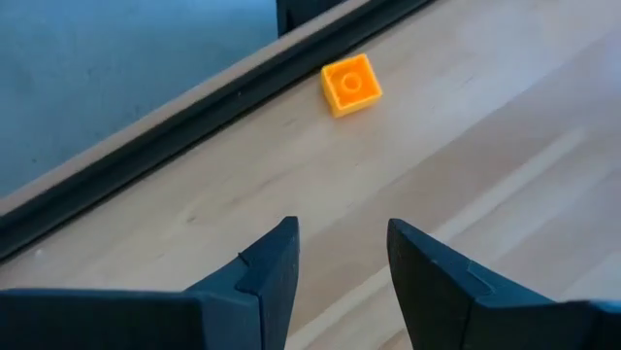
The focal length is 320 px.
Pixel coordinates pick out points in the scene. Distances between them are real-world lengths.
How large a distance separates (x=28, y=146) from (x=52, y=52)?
310mm

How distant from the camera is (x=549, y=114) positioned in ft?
0.816

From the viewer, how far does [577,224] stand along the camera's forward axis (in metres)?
0.240

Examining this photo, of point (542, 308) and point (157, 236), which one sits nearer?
point (542, 308)

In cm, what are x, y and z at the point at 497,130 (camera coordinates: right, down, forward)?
(14.3, -3.7, 24.2)

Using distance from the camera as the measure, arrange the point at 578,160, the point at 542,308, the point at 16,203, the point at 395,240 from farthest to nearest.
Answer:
the point at 578,160
the point at 16,203
the point at 395,240
the point at 542,308

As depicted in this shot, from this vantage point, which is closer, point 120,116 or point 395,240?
point 395,240

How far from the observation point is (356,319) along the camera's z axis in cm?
21.5

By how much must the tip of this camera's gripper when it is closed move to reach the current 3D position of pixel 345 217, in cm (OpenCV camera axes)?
(1.3, 0.8, 11.3)

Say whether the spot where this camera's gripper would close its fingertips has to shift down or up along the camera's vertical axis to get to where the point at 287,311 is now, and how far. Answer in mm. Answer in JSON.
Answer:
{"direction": "down", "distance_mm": 17}

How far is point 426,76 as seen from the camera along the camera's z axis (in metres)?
0.241

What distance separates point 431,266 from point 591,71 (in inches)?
11.69

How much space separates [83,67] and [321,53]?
1.119 metres

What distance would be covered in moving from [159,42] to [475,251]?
1146mm

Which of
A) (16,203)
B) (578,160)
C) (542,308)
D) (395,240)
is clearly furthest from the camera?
(578,160)

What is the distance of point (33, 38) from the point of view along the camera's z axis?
3.287ft

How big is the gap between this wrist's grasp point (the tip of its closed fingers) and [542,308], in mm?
72

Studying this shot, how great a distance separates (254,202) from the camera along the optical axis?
0.713 feet

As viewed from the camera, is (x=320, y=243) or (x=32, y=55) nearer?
(x=320, y=243)

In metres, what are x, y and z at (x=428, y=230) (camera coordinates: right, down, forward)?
(0.083, 0.038, 0.227)

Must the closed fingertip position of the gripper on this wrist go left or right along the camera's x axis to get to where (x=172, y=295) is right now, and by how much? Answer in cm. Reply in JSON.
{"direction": "left", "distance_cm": 2.7}

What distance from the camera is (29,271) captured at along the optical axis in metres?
0.199

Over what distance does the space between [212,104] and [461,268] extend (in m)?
0.188

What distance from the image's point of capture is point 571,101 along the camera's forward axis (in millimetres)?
252

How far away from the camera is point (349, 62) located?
0.218 meters

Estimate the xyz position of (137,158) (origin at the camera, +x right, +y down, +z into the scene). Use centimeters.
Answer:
(-11.5, -1.3, 20.4)

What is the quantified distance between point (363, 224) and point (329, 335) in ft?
0.260
